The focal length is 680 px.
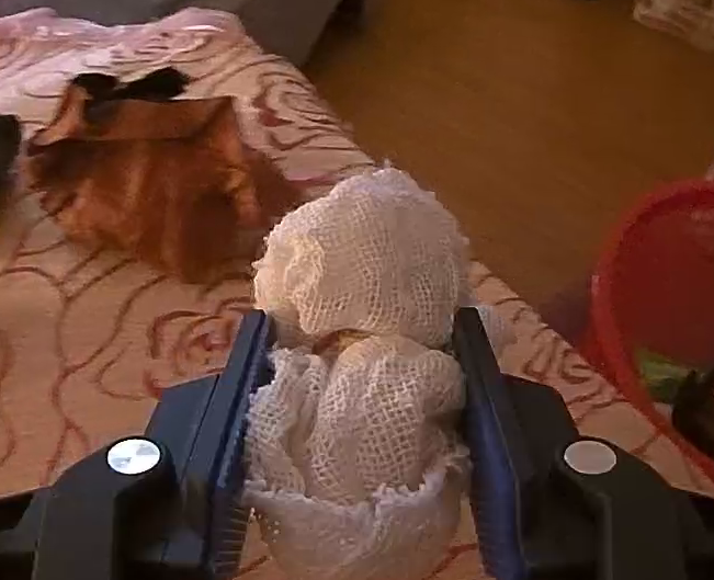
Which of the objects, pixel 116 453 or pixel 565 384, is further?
pixel 565 384

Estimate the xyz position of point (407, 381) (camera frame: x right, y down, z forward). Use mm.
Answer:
(7, 14, 99)

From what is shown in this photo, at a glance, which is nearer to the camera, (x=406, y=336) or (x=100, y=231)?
(x=406, y=336)

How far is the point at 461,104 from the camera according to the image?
4.060 ft

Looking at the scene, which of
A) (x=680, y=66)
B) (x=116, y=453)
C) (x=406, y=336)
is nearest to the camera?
(x=116, y=453)

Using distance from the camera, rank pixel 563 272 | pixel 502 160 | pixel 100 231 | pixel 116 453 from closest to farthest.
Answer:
pixel 116 453, pixel 100 231, pixel 563 272, pixel 502 160

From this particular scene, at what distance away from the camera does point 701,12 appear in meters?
1.366

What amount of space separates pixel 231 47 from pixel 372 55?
102.7 centimetres

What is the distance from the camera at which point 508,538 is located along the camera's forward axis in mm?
76

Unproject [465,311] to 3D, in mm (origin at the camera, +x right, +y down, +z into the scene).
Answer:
(19, 4, 115)

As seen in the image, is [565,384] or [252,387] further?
[565,384]

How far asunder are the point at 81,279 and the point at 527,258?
2.876ft

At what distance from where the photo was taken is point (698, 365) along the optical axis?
17.71 inches

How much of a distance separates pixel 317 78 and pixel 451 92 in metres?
0.260

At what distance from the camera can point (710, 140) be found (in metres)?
1.230

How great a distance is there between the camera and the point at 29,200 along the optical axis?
0.854 ft

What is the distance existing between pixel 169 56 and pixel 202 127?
0.129m

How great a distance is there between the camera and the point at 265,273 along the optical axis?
4.63 inches

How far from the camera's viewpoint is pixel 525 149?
117.8cm

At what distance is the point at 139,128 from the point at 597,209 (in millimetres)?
1013

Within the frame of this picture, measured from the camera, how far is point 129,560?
0.069m

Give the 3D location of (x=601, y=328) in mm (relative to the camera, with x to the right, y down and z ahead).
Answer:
(115, 21, 306)

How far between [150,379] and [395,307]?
138mm
